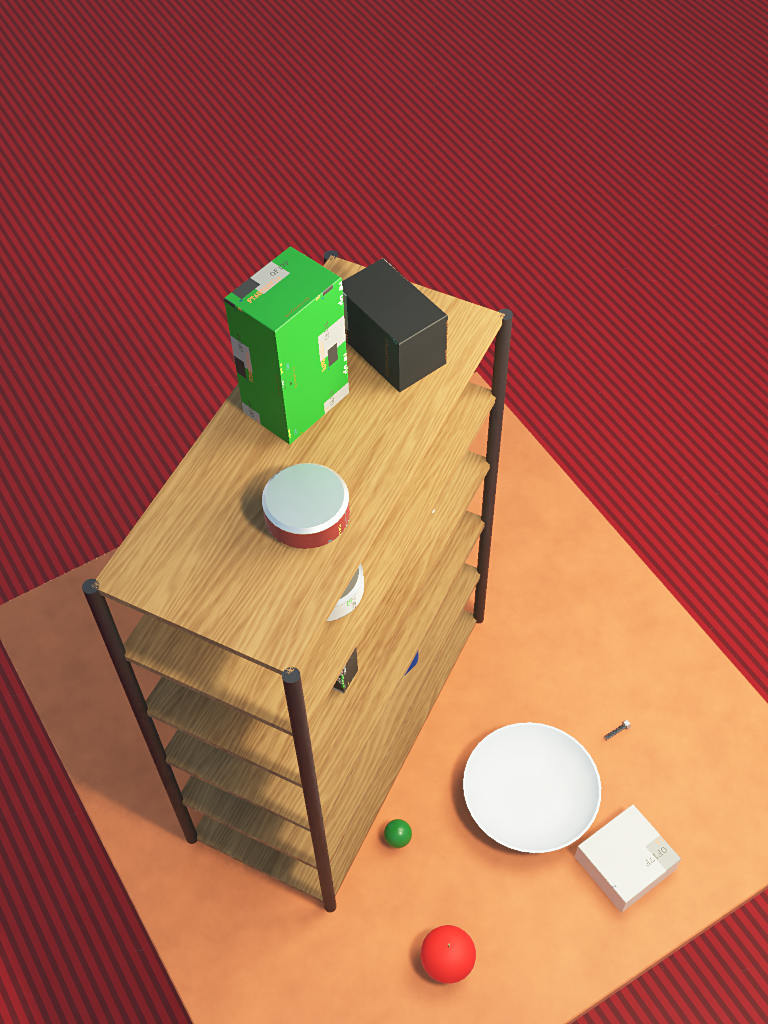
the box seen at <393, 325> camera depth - 1.3 meters
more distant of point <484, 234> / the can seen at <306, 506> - point <484, 234>
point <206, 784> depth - 1.7 meters
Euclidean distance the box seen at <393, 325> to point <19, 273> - 2.3 meters
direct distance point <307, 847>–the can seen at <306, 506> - 0.6 meters
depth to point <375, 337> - 1.3 meters
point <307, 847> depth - 1.6 meters
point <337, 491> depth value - 1.2 meters
